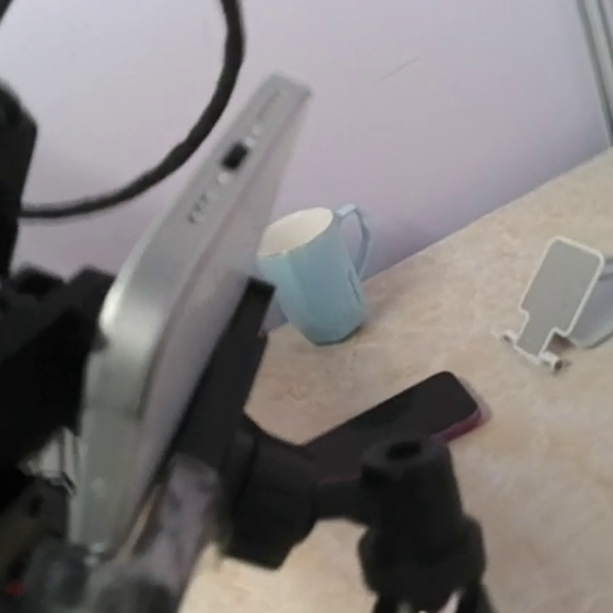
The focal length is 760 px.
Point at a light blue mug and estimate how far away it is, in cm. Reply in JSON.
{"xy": [315, 276], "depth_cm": 67.0}
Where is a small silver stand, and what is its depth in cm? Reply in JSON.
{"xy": [583, 299], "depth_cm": 53.9}
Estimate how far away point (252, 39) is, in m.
0.714
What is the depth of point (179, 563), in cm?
11.7
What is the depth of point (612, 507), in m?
0.433
